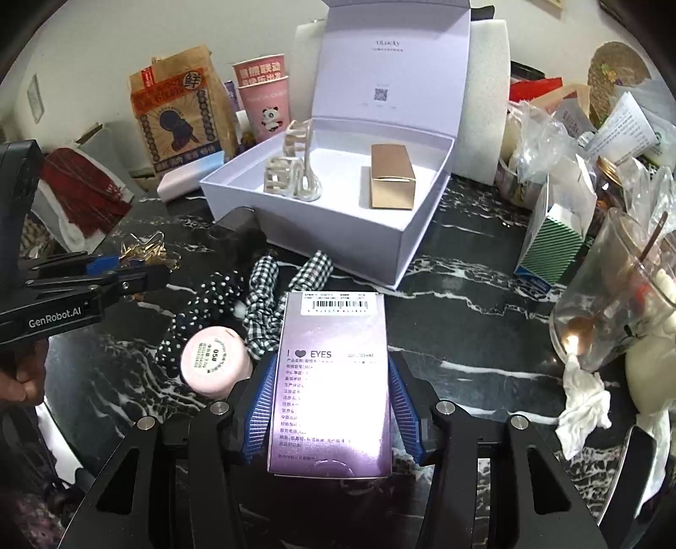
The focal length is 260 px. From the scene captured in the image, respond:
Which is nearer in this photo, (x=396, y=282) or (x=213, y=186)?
(x=396, y=282)

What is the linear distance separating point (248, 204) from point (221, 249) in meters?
0.051

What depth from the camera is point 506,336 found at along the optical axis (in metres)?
0.168

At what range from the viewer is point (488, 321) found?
178 mm

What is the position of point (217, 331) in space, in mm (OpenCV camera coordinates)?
(-80, 30, 167)

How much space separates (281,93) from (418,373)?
43.2 centimetres

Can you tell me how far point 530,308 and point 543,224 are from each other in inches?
2.89

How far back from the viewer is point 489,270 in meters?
0.209

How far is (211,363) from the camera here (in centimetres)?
15.0

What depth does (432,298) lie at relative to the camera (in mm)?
196

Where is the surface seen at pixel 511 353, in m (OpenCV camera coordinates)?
(0.134, 0.049, 0.159)

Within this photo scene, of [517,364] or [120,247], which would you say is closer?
[517,364]

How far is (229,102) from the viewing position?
0.378m

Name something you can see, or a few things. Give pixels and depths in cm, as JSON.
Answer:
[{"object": "pink jar", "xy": [213, 363], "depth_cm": 15.1}, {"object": "purple carton", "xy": [334, 380], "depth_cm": 10.8}, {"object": "box", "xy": [338, 237], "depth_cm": 19.5}]

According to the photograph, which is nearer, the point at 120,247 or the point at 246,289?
the point at 246,289

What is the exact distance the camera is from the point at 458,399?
145 millimetres

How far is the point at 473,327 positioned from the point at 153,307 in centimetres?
28.8

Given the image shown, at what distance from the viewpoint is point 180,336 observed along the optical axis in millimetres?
165
